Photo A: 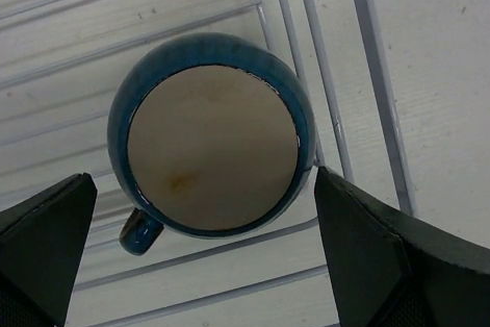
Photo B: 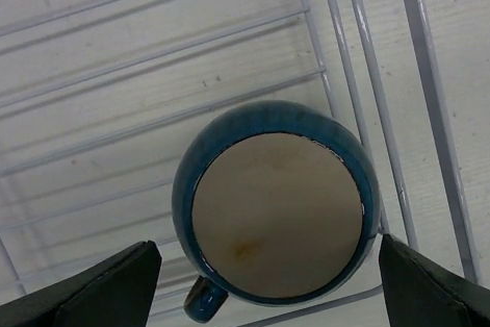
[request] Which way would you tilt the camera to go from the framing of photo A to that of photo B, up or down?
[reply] Up.
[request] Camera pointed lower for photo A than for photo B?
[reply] Yes.
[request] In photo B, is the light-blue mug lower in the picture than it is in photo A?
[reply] Yes.
